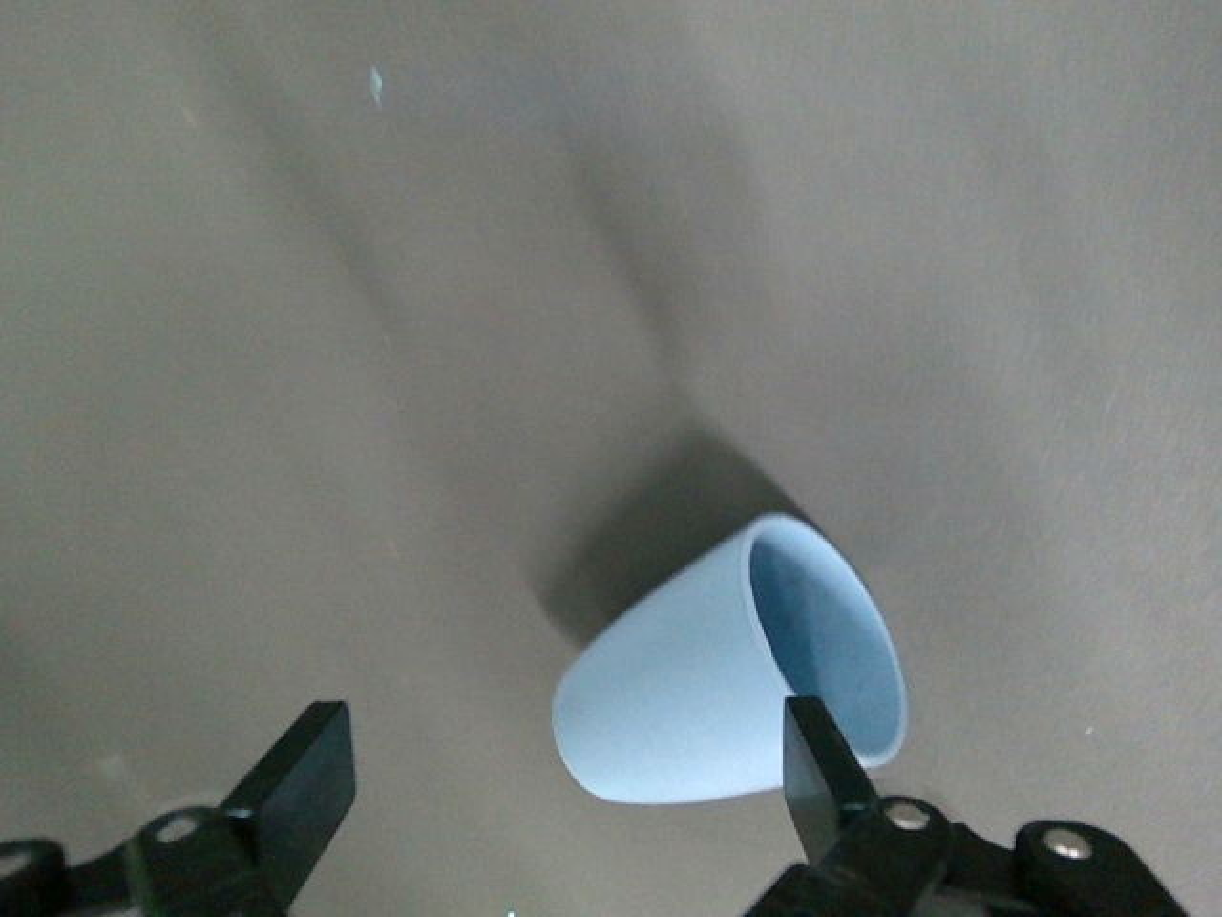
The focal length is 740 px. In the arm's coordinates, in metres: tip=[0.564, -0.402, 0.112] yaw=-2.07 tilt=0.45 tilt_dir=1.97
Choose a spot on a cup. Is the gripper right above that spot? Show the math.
Cup: at (711, 671)
Where the gripper would land: (679, 510)
Error right in the image ≈ 0.023 m
Error up in the image ≈ -0.015 m
Image right, in the arm's axes = (cos(yaw), sin(yaw)) = (cos(-2.07), sin(-2.07)) = (-0.479, -0.878)
Image up, in the arm's axes = (-sin(yaw), cos(yaw)) = (0.878, -0.479)
Move = error right × image right + error up × image up = 0.023 × (-0.479, -0.878) + (-0.015) × (0.878, -0.479) = (-0.024, -0.013) m
New position = tip + move = (0.564, -0.402) + (-0.024, -0.013) = (0.540, -0.415) m
Length of the move = √((-0.024)² + (-0.013)²) = 0.027 m
Lined up (within 0.02 m)? 0.027 ≥ 0.02, so no
